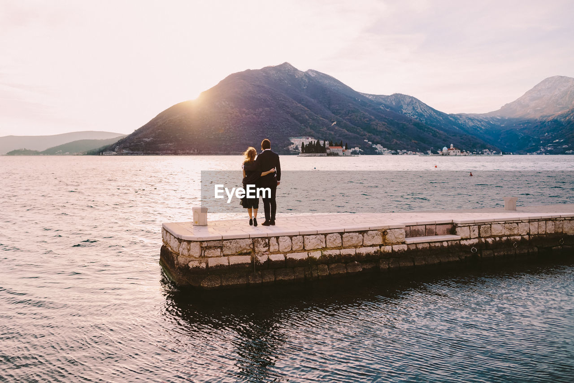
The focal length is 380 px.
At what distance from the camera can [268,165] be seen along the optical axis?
11219mm

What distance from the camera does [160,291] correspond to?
10430 millimetres

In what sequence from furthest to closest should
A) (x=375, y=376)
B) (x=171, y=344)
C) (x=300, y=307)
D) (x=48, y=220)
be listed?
(x=48, y=220) > (x=300, y=307) > (x=171, y=344) > (x=375, y=376)

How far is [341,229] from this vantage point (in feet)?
35.5

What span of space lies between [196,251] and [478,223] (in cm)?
933

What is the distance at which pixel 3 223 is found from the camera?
22.7 meters

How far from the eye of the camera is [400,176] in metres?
76.4

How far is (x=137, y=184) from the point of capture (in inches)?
2322

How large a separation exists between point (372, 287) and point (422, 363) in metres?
4.02

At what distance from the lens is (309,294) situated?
984 centimetres

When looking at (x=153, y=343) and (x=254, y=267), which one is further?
(x=254, y=267)

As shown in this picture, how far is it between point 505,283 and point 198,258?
864 cm

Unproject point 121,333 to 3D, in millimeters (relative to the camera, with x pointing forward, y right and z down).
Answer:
(7766, -3430, 2942)

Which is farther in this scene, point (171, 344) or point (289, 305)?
point (289, 305)

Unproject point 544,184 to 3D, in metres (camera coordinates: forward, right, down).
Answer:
(53.59, 36.74, -1.02)

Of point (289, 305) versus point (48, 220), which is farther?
point (48, 220)

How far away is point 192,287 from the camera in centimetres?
987

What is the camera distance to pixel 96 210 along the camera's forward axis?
95.1ft

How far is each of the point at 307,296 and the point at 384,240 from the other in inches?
125

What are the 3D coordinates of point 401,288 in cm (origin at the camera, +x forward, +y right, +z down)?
(1036, 315, 266)

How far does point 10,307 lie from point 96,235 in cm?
1015

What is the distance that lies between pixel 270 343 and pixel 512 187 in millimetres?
51780

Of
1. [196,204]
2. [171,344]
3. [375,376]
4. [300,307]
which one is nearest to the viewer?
[375,376]
